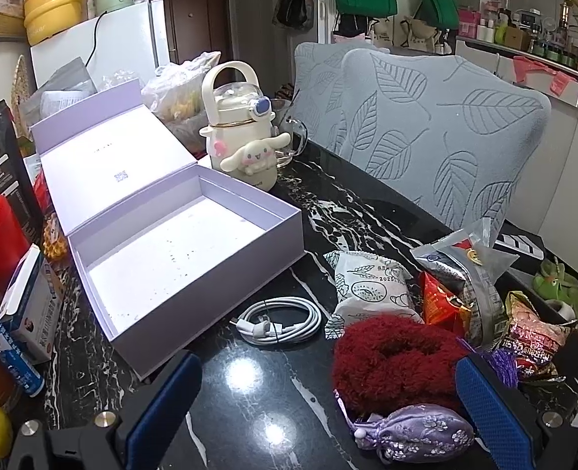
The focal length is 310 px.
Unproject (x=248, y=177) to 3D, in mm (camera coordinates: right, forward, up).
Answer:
(-54, 409, 78)

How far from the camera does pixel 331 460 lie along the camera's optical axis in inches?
6.80

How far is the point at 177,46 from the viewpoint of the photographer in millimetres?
3112

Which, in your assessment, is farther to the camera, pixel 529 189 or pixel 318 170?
pixel 529 189

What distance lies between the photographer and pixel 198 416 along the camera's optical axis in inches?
8.17

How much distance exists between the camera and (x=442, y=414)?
5.35 inches

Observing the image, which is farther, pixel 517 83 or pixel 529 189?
pixel 529 189

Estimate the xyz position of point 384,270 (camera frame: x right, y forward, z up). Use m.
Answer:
(0.080, 0.249, -0.029)

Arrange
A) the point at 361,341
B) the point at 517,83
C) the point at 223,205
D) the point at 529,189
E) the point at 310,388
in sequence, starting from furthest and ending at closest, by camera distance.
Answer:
the point at 529,189
the point at 517,83
the point at 223,205
the point at 310,388
the point at 361,341

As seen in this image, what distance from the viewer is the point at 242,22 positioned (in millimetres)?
3018

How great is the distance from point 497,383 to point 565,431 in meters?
0.031

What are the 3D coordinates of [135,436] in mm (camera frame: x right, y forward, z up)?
(-42, 60, -50)

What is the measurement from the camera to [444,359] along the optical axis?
17.2 cm

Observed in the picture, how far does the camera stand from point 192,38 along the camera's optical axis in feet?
10.268

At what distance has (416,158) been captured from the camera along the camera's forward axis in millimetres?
522

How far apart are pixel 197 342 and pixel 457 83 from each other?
576mm

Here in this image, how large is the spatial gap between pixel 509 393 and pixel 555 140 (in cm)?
156.4

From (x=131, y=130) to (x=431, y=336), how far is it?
1.733ft

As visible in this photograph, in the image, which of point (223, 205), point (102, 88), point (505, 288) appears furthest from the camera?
point (102, 88)

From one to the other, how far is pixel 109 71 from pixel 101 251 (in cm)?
84.8

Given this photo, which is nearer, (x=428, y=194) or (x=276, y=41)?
(x=428, y=194)

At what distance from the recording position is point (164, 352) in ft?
0.809

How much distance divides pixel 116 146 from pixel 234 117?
221mm
